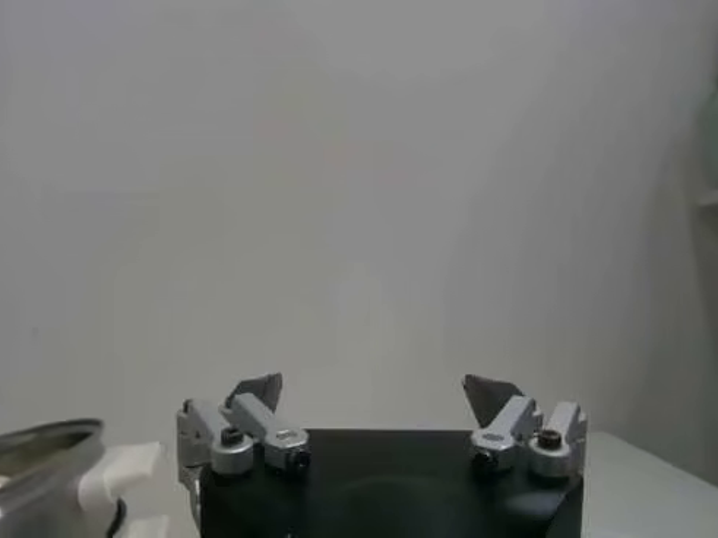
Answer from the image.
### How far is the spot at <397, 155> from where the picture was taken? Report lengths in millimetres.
677

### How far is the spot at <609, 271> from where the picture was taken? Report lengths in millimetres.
705

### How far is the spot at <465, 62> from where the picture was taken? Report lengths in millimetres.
690

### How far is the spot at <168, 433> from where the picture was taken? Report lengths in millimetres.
637

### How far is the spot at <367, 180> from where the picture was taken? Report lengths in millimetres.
672

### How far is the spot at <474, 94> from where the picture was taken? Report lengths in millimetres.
690

